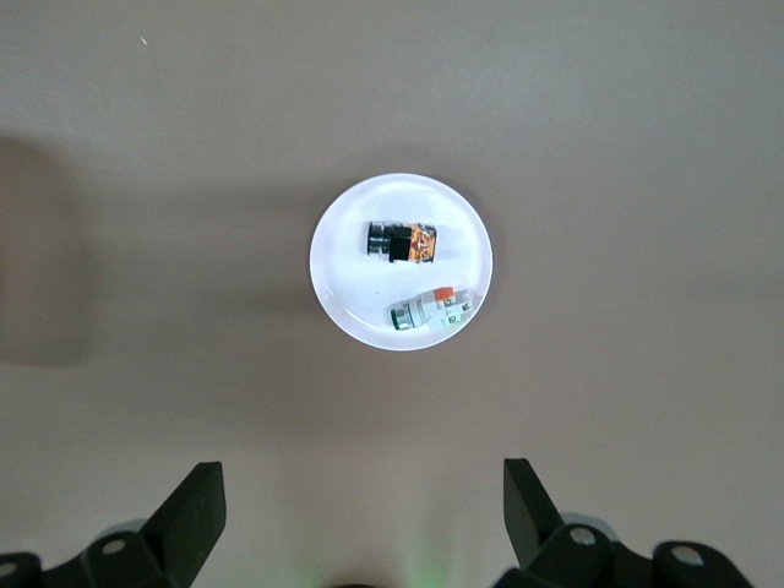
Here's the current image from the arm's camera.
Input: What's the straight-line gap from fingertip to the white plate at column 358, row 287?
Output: 348 millimeters
